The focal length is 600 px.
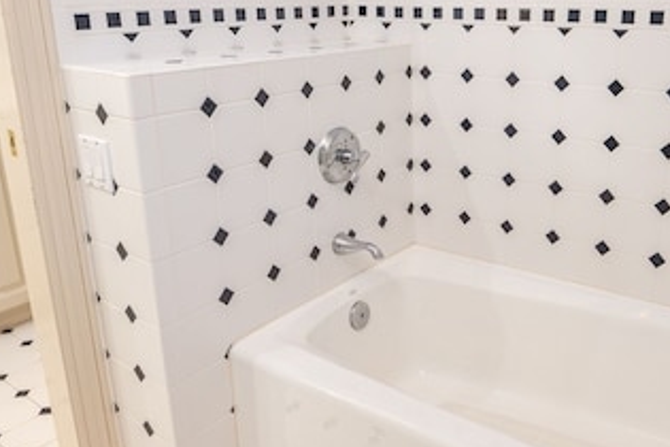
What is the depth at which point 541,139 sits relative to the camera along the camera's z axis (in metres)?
1.76

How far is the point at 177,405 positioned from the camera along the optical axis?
1599 millimetres

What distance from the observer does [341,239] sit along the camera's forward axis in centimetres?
186

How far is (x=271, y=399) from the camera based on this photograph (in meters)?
1.61

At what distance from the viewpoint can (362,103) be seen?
184 centimetres

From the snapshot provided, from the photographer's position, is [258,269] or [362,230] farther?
[362,230]

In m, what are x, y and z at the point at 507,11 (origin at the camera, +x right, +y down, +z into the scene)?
(0.52, -0.64, 1.70)

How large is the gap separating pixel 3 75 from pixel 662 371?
5.98ft

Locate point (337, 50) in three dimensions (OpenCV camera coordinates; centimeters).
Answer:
(1, -51, 175)

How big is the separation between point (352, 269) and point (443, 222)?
39 cm

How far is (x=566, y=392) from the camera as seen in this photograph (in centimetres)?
181

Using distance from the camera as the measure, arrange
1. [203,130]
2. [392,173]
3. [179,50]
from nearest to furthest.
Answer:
1. [203,130]
2. [179,50]
3. [392,173]

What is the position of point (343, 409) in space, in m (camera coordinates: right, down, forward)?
(0.03, 0.42, 1.44)

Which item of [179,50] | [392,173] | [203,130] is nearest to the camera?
[203,130]

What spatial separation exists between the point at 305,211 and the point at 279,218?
3.7 inches

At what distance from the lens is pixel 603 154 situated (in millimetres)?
1644

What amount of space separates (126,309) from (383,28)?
3.81 ft

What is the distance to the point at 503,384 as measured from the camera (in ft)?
6.31

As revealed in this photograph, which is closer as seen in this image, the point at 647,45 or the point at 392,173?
the point at 647,45

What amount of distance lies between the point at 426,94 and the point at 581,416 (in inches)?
44.1

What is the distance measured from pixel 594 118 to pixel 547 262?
1.65 feet

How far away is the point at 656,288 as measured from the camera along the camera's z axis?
1662 mm
